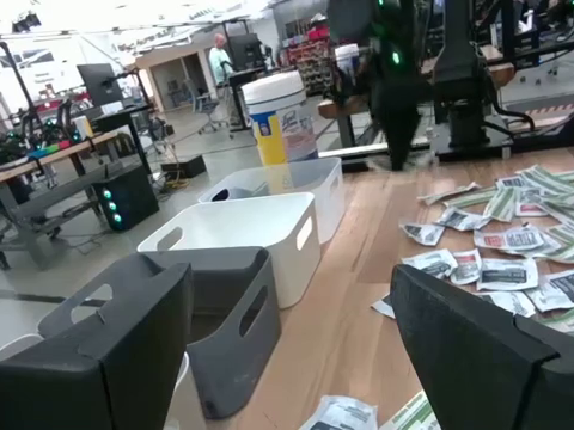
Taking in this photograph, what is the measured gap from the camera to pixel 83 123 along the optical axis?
3371mm

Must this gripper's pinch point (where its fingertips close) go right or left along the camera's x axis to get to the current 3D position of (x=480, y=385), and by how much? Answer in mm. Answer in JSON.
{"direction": "right", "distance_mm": 32}

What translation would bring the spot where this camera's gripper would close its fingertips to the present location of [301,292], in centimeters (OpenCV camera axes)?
(1.2, 6.5, 31.8)

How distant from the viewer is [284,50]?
17.432ft

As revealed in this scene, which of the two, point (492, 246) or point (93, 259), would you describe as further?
point (93, 259)

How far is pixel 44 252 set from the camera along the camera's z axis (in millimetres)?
3336

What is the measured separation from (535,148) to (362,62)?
1.241ft

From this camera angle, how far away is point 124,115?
11.462 feet

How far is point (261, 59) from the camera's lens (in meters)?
5.32

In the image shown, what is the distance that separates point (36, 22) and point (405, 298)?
5979mm

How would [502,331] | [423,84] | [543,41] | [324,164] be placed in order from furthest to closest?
[543,41]
[324,164]
[423,84]
[502,331]

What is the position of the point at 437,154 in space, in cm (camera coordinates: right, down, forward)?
(26.8, -10.8, 70.8)

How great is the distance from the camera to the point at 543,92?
12.774 feet

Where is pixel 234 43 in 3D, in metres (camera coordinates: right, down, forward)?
(-0.709, -2.324, 5.211)

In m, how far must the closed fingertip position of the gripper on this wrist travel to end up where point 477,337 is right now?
0.05

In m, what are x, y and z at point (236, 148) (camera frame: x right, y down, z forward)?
(-0.689, -0.893, 5.193)

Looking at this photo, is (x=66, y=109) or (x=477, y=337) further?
(x=66, y=109)

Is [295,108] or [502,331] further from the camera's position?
[295,108]

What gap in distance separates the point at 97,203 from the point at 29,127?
856 millimetres

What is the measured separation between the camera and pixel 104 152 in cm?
348.6

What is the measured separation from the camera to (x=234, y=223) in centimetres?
53.9

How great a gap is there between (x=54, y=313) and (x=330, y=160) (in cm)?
41.0

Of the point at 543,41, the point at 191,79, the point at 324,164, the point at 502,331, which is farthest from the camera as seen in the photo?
the point at 191,79

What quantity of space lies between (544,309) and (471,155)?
1.367 ft

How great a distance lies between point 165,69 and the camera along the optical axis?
539.3cm

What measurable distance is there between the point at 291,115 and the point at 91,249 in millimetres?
3053

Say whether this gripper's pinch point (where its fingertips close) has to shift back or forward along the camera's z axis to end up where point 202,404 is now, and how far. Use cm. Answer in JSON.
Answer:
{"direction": "forward", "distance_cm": 18.2}
